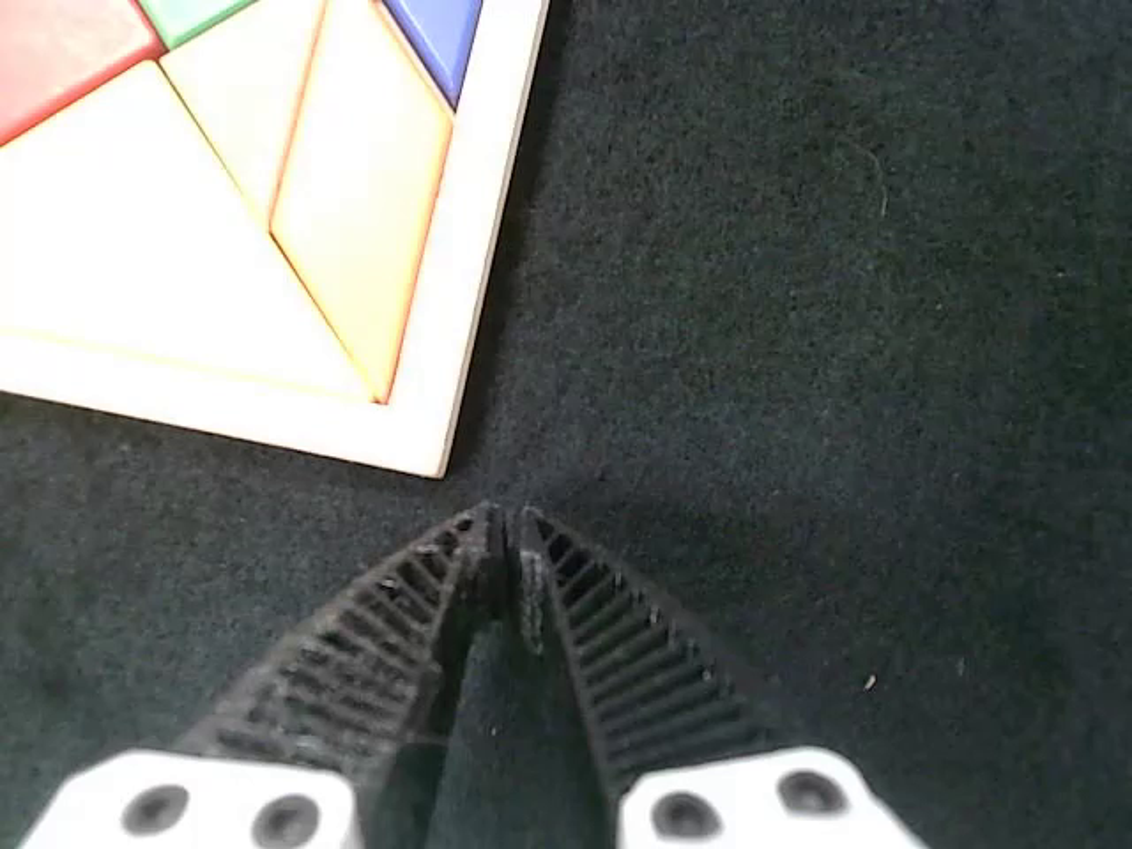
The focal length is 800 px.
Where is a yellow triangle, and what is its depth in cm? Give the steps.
Location: (237, 75)
Edge pixels: (172, 81), (295, 113)
Size in the image = sqrt((295 - 172)^2 + (113 - 81)^2) = 127 px
Physical size ≈ 2.3 cm
Distance = focal length * physical size / size in the image = 800 * 2.3 / 127 = 14.5 cm
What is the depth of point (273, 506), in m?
0.137
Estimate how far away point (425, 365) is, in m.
0.135
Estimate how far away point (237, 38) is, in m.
0.143
